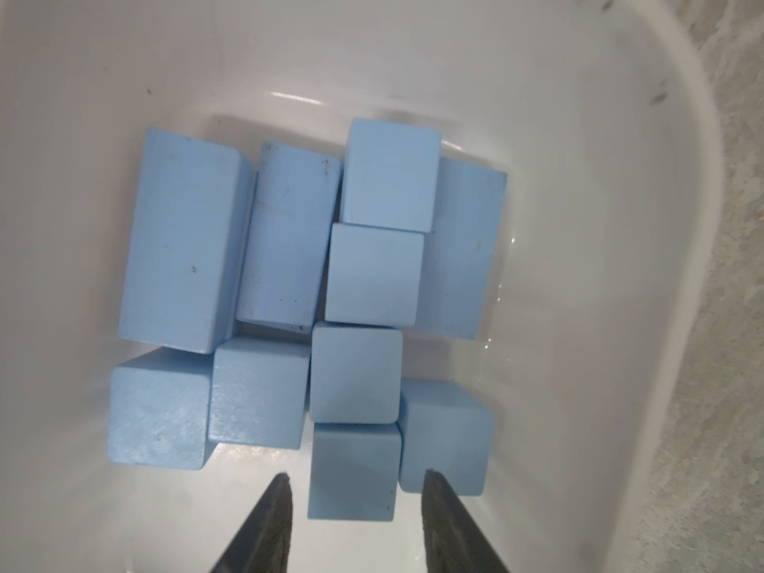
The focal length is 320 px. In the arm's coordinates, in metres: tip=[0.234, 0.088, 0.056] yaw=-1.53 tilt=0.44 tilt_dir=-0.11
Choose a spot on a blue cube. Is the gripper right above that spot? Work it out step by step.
Blue cube: pixel (351, 471)
Going straight down, the gripper lands at: (356, 464)
Offset right in the image ≈ -0.002 m
Offset up in the image ≈ -0.002 m
Image right, in the arm's axes = (cos(yaw), sin(yaw)) = (cos(-1.53), sin(-1.53)) = (0.041, -0.999)
Image up, in the arm's axes = (-sin(yaw), cos(yaw)) = (0.999, 0.041)
Move = offset right * image right + offset up * image up = -0.002 * (0.041, -0.999) + (-0.002) * (0.999, 0.041) = (-0.002, 0.002) m
New position = tip + move = (0.234, 0.088) + (-0.002, 0.002) = (0.232, 0.090) m
Length of the move = sqrt((-0.002)^2 + 0.002^2) = 0.003 m
Lined up (within 0.02 m)? 0.003 < 0.02, so yes
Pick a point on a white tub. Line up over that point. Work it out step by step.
White tub: pixel (61, 74)
Going straight down, the gripper lands at: (356, 464)
Offset right in the image ≈ -0.072 m
Offset up in the image ≈ 0.101 m
Image right, in the arm's axes = (cos(yaw), sin(yaw)) = (cos(-1.53), sin(-1.53)) = (0.041, -0.999)
Image up, in the arm's axes = (-sin(yaw), cos(yaw)) = (0.999, 0.041)
Move = offset right * image right + offset up * image up = -0.072 * (0.041, -0.999) + 0.101 * (0.999, 0.041) = (0.098, 0.076) m
New position = tip + move = (0.234, 0.088) + (0.098, 0.076) = (0.332, 0.164) m
Length of the move = sqrt(0.098^2 + 0.076^2) = 0.124 m
Lined up to begin with (within 0.02 m)? 0.124 >= 0.02, so no
